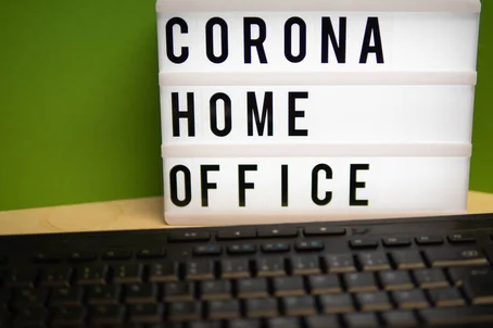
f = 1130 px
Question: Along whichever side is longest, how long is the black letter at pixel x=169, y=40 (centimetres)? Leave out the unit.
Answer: 3.2

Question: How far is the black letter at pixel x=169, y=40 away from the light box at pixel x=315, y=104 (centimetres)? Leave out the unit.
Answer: 11.4

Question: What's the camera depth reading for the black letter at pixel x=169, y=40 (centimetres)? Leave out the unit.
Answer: 79.8

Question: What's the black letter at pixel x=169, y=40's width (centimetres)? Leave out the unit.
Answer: 1.6

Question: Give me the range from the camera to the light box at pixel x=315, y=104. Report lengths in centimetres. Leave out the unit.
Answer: 81.9

